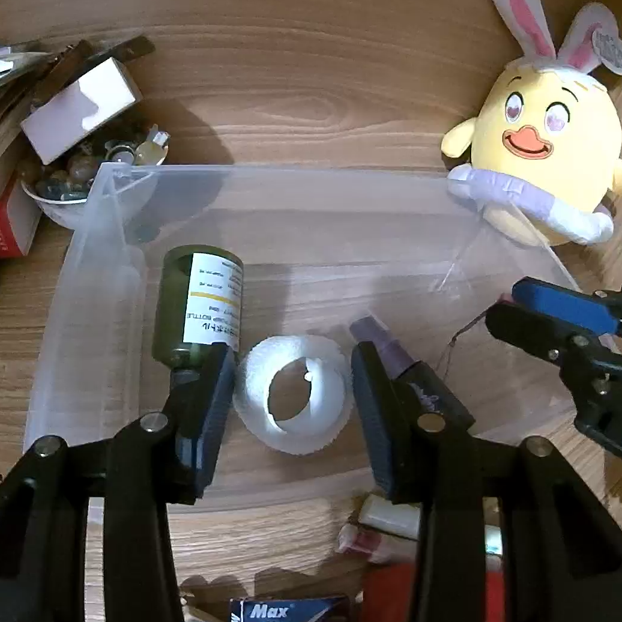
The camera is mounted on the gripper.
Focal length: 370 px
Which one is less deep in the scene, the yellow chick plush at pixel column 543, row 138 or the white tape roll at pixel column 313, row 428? the white tape roll
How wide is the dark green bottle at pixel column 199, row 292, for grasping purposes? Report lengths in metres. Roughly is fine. around 0.04 metres
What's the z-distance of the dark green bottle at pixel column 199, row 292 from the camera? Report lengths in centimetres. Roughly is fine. around 15 centimetres
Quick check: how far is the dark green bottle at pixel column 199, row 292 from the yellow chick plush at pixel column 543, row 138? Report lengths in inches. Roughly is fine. around 11 inches
